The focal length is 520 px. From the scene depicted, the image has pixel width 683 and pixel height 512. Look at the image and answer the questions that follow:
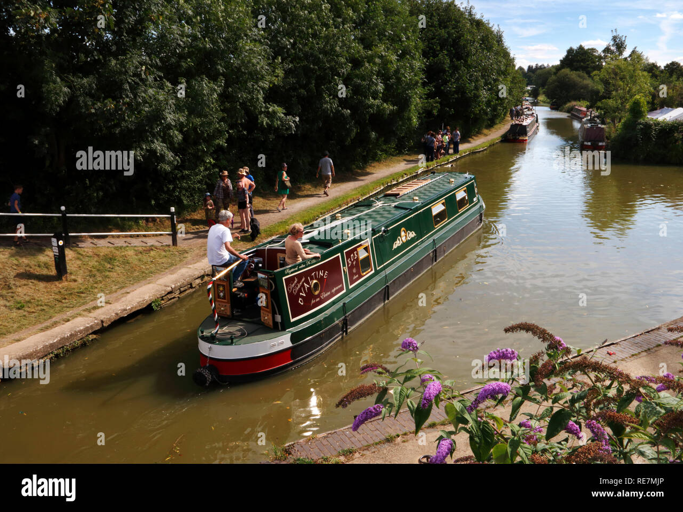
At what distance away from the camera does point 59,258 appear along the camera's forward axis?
391 inches

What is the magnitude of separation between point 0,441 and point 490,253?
437 inches

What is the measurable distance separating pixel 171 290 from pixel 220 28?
873cm

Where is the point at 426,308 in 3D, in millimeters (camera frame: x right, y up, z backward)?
(1721, -1058, -10535)

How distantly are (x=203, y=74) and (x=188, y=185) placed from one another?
129 inches

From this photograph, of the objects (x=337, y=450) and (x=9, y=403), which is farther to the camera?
(x=9, y=403)

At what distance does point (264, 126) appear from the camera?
54.2 feet

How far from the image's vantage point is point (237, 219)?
618 inches

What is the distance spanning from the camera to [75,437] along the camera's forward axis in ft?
21.2

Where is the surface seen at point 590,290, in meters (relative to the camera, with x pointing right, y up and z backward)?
(5.17, -0.71, -10.86)

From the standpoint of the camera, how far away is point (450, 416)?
304cm

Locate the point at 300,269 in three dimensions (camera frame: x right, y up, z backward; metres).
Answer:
(-0.63, -0.21, -8.00)

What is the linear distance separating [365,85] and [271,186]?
217 inches

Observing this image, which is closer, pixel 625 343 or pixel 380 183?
pixel 625 343

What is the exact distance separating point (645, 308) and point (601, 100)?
113 ft

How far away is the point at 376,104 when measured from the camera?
68.4ft

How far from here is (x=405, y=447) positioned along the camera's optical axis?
5444 mm

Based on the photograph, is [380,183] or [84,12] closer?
[84,12]

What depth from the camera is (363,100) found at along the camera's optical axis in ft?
66.8

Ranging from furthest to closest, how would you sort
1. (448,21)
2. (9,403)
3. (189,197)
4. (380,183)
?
1. (448,21)
2. (380,183)
3. (189,197)
4. (9,403)

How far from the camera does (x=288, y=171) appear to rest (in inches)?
790

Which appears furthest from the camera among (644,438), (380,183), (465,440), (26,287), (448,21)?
(448,21)

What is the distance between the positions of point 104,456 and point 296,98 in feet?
50.4
